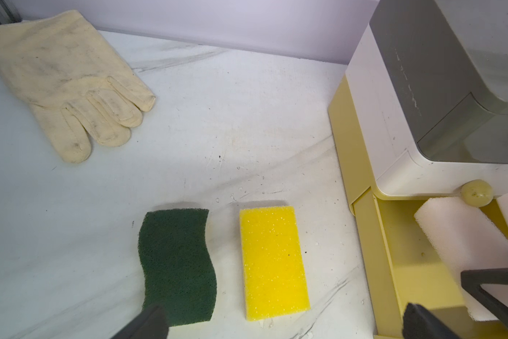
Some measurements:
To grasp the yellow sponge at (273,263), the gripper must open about 6.8 cm.
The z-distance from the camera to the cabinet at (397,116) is 25.6 cm.
